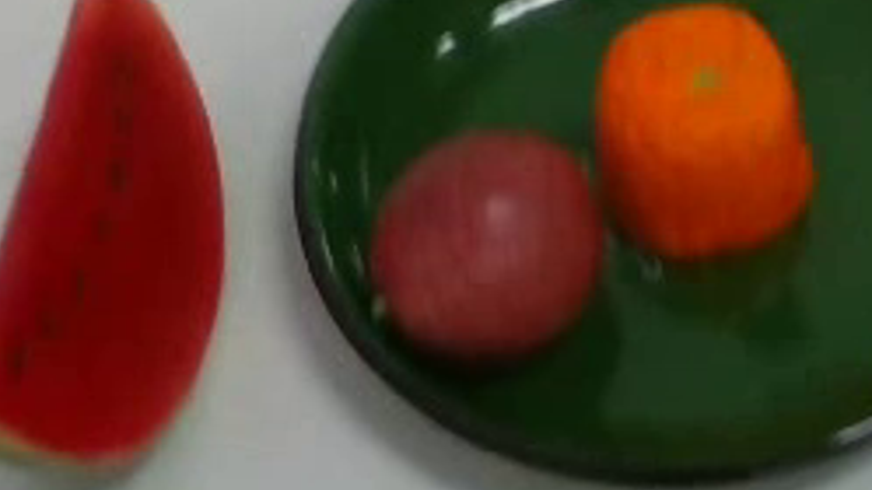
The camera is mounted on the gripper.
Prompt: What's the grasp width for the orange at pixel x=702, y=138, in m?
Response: 0.055 meters

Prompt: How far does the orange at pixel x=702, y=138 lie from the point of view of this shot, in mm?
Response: 580 millimeters

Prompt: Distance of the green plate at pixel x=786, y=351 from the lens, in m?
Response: 0.599 meters

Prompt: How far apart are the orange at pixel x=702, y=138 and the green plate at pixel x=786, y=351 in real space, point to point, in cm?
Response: 6.5 centimeters

